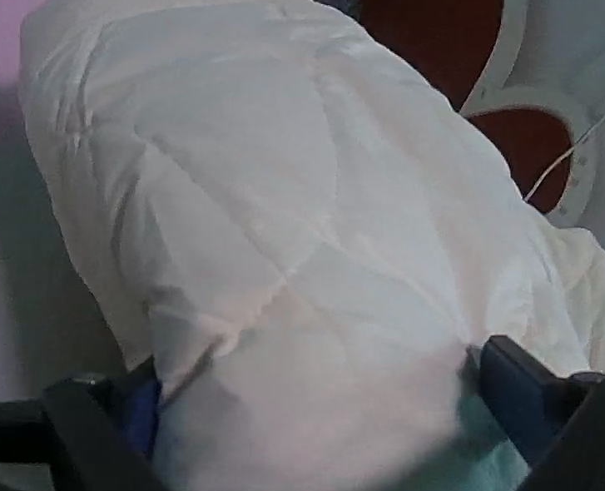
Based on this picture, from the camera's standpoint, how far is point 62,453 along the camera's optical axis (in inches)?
3.24

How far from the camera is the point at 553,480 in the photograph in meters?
0.071

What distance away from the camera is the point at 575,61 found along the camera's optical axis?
1.356 metres

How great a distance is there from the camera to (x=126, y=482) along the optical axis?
0.241ft

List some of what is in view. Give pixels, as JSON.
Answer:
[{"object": "cream quilted garment", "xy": [262, 155]}]

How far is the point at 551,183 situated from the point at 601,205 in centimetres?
12.6

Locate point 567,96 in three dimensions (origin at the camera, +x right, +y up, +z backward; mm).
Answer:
(607, 340, -1319)

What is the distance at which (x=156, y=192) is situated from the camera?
0.153 metres

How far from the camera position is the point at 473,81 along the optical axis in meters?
1.466

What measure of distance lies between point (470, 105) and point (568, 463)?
58.33 inches

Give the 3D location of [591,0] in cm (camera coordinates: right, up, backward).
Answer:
(71.7, 60.7, -135.4)

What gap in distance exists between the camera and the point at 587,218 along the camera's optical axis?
1284 millimetres

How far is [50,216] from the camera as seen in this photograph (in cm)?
27.4
